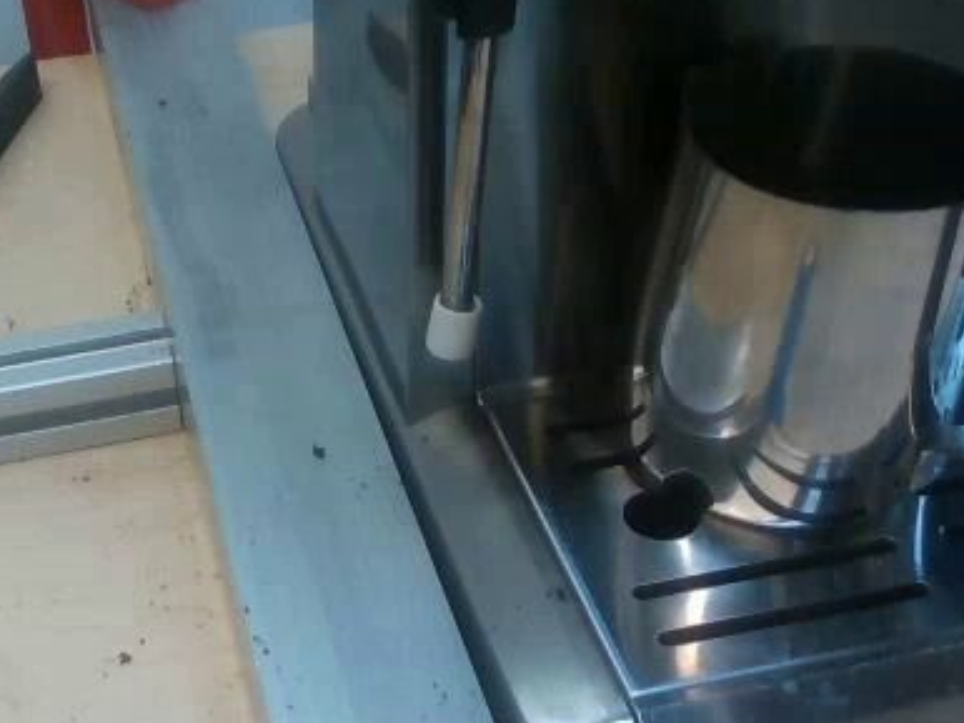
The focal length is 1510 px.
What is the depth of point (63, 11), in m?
0.684
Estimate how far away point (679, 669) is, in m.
0.345
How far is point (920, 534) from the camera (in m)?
0.368
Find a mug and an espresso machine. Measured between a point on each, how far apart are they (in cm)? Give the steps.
Mug: at (840, 296), depth ≈ 32.8 cm
Espresso machine: at (739, 646), depth ≈ 34.8 cm
Gap in the image plane ≈ 7.8 cm
Depth gap = 34.8 - 32.8 = 2.0 cm
Total distance = √(gap in the image plane² + depth gap²) = √(7.8² + 2.0²) = 8.1 cm
